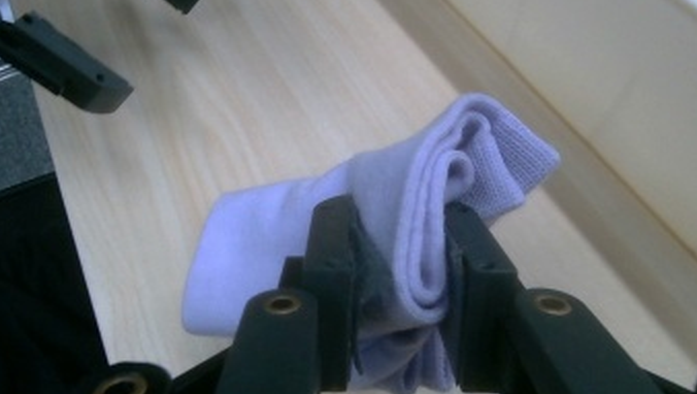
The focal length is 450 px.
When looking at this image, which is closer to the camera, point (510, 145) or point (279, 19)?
point (510, 145)

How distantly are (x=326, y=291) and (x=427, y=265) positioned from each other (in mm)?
21

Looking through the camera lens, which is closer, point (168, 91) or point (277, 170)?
point (277, 170)

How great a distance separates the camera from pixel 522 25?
190mm

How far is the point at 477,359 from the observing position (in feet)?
0.242

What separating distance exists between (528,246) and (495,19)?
105mm

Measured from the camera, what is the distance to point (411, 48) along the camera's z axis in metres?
0.223

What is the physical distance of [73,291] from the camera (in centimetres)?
27.9

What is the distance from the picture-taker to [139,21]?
0.774 feet

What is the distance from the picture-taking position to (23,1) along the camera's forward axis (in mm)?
245

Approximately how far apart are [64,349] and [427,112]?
0.806 ft

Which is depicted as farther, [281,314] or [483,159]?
[483,159]

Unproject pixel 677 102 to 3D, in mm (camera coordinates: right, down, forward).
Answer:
(105, -30, 142)

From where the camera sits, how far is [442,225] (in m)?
0.084

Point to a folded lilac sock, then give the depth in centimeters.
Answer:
[407,234], 8.0 centimeters

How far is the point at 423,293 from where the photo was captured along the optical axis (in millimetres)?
78

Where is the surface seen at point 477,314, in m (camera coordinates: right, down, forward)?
(0.021, 0.019, 0.072)

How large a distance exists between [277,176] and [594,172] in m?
0.134
